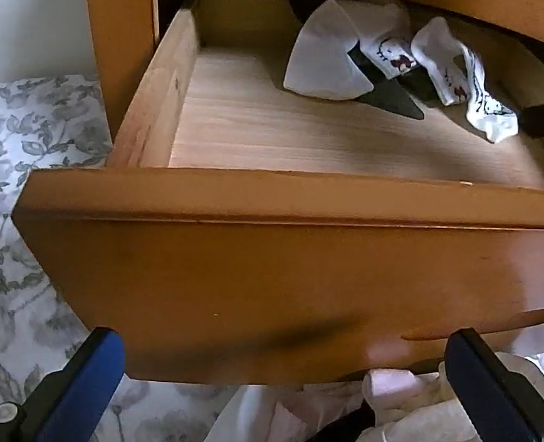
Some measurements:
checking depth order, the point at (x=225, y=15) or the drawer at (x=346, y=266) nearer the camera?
the drawer at (x=346, y=266)

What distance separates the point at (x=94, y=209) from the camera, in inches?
3.6 inches

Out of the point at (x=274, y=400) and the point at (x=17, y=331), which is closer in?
the point at (x=274, y=400)

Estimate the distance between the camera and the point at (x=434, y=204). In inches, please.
4.0 inches

